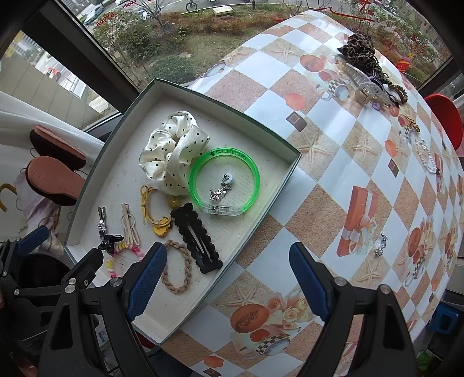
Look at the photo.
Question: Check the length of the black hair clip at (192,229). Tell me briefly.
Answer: About 0.08 m.

